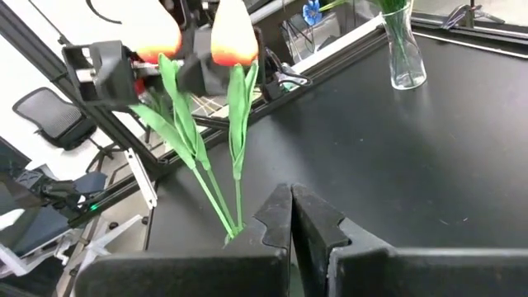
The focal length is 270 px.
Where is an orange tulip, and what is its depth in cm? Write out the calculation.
Location: (233, 40)
Opposite edges: (211, 33), (254, 33)
Span in the image = 254 - 211 = 43 px
Physical span ≈ 2.7 cm
Depth = focal length * physical span / span in the image = 270 * 2.7 / 43 = 17.0 cm
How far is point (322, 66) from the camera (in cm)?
70.2
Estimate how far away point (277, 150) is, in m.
0.54
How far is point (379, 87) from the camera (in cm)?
54.4
